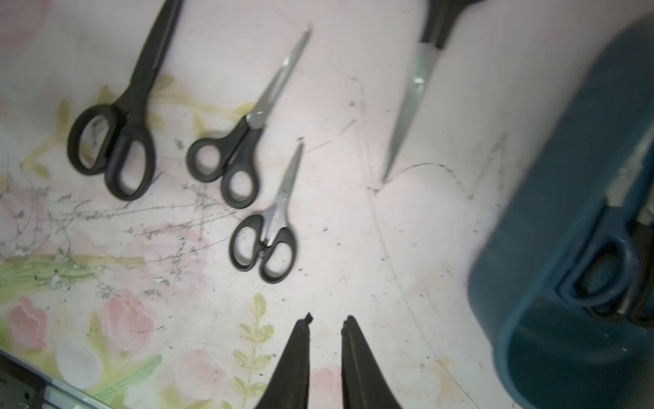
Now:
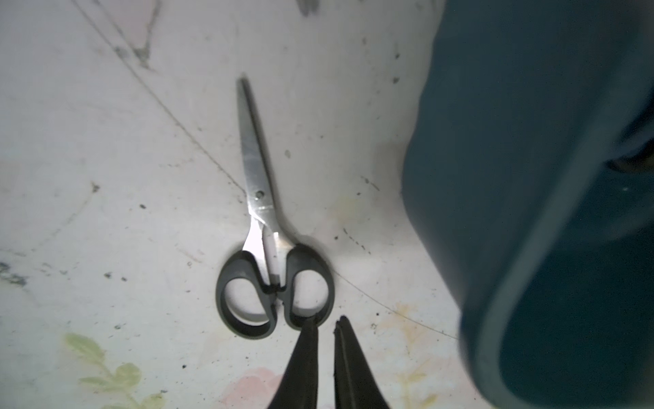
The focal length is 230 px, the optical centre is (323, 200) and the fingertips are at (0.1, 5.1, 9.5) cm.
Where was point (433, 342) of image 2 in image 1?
[459, 400]
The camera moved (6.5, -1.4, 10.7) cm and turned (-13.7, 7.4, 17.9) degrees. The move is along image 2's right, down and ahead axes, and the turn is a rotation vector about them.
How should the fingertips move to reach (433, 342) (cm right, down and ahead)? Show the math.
Same point in image 1: (459, 400)
Lens distortion: small
With the camera's turn undone = (459, 400) rotated by (13.7, -7.4, -17.9) degrees = (443, 275)
Disparity in y = 275 - 342 = -67 px
Pixels from centre = 275 - 200 = 75 px
Depth = (focal length * move down - pixels from centre * move ahead) / disparity = (230 * (-1.4) - 75 * 10.7) / (-67) = (-322 - 802.5) / (-67) = -1124.5 / (-67) = 16.8 cm
Right of the camera ~ 8.0 cm
Down from the camera ~ 9.7 cm
Offset = (right, down, depth) - fingertips = (8.0, 9.7, 16.8) - (0.1, 5.1, 9.5) = (7.9, 4.6, 7.3) cm
Would the fingertips close on that exact spot? no
